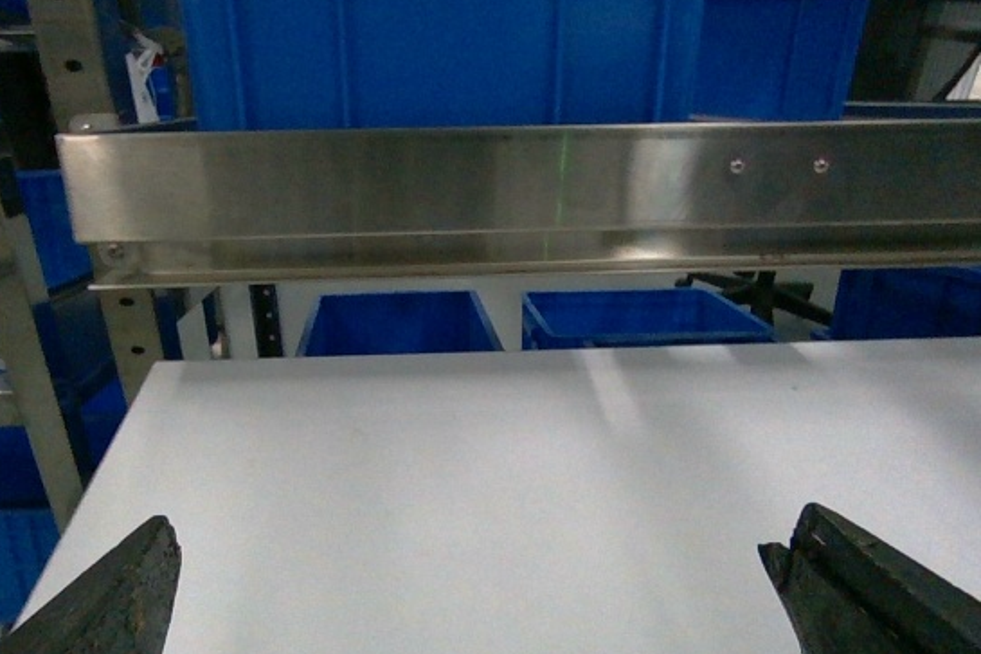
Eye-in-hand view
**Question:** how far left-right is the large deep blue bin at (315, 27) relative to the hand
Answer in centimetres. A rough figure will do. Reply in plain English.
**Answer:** Seen from the wrist camera, the large deep blue bin at (315, 27) is offset from the fingertips by 7 cm left.

